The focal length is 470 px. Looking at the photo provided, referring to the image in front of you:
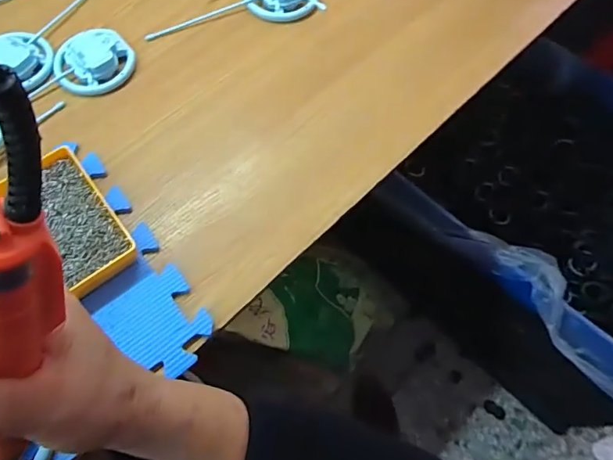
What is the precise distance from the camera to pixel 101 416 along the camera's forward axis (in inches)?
8.51

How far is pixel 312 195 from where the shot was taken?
0.54 m

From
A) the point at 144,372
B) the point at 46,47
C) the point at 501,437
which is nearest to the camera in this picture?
the point at 144,372

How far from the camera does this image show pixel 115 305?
446 millimetres

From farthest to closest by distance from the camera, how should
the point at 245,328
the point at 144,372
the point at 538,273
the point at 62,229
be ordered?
the point at 538,273 > the point at 245,328 > the point at 62,229 > the point at 144,372

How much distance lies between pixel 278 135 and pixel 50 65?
0.31 metres

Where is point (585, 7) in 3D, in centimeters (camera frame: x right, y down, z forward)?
(58.8, -48.6, 109.4)

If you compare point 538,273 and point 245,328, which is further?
point 538,273

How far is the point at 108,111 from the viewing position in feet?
1.77

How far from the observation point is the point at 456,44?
0.65 m

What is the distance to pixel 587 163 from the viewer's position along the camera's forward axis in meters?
1.27

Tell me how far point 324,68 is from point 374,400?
959mm

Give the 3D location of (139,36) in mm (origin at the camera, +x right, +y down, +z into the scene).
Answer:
(-229, -266, 595)

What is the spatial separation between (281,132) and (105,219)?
9.29 inches

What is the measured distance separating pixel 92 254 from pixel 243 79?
30.1cm

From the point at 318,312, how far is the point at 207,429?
0.76m

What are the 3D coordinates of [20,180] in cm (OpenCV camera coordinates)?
(-9.1, -1.5, 13.7)

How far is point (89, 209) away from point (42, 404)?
300mm

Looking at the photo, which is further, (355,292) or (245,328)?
(355,292)

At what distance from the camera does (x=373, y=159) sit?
0.57m

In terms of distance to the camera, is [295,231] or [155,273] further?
[295,231]

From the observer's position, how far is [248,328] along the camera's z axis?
0.82m

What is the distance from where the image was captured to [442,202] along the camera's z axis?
44.97 inches
